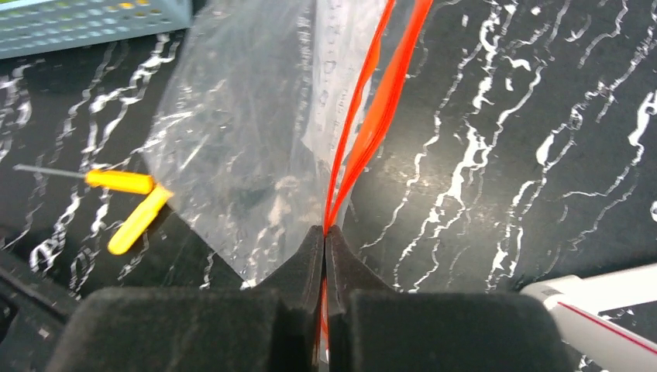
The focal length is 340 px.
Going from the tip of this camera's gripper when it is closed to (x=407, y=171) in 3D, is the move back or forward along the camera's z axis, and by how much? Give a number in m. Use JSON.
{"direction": "forward", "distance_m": 0.151}

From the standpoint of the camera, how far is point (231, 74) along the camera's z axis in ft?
1.07

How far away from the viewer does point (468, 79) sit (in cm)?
29.6

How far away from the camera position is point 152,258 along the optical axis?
1.081 ft

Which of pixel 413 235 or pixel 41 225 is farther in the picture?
pixel 41 225

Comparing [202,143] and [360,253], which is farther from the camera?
[202,143]

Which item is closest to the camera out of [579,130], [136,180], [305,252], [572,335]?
[305,252]

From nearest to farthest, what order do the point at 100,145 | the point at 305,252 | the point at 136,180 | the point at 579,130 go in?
the point at 305,252 < the point at 579,130 < the point at 136,180 < the point at 100,145

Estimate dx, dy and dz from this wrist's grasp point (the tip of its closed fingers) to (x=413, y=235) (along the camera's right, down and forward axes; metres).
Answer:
(0.076, 0.021, 0.148)

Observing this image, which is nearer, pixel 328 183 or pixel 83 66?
pixel 328 183

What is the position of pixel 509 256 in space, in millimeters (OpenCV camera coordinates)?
(155, 57, 286)

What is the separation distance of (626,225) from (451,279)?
0.15 m

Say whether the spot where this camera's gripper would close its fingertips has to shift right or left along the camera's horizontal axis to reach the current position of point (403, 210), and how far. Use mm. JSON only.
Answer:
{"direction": "right", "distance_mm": 68}

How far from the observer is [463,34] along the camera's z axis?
297 mm

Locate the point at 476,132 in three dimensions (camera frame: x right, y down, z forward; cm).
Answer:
(12.9, -5.0, 29.3)

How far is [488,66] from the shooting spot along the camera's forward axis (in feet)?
0.96

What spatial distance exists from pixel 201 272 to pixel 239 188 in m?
0.09

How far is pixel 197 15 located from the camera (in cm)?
33.2

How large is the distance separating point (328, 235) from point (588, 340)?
179 mm

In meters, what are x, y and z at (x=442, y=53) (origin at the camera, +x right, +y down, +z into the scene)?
(0.102, -0.122, 0.299)

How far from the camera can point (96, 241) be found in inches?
13.32

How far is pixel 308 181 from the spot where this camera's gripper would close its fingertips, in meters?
0.17

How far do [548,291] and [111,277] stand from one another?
1.290ft

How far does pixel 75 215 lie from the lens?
1.123 ft

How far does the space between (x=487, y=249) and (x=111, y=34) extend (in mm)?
401

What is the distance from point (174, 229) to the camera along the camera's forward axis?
327mm

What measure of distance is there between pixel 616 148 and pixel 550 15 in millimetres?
127
